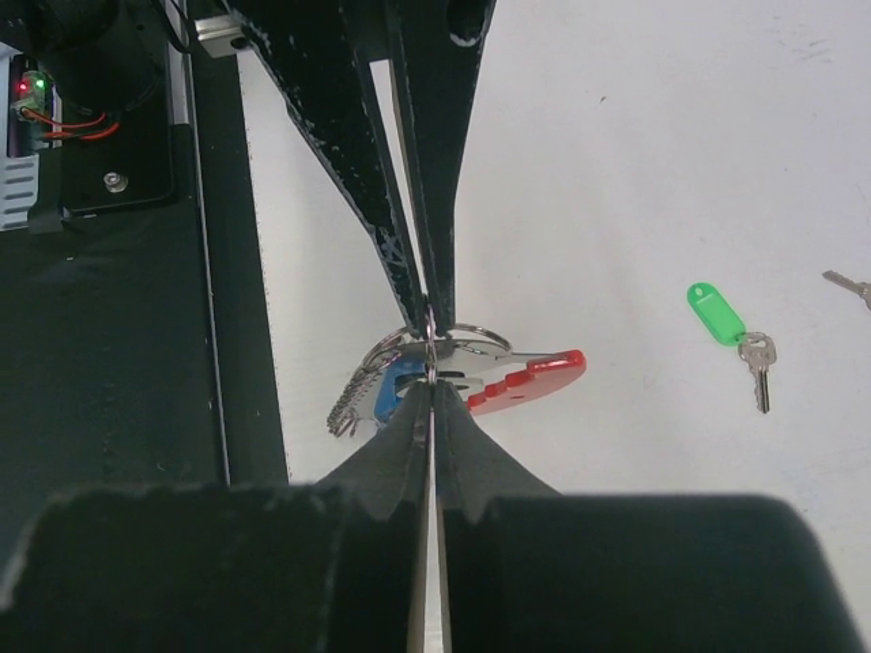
Suppose the thin silver key at pixel 757,353 gets nudged to the right in the picture; would it end up more centred?
[A] yes
[B] no
Answer: [B]
Is the statement 'the green-tagged key at pixel 705,299 is to the right of the gripper, as the camera sees it' true or false?
[A] true
[B] false
Answer: [A]
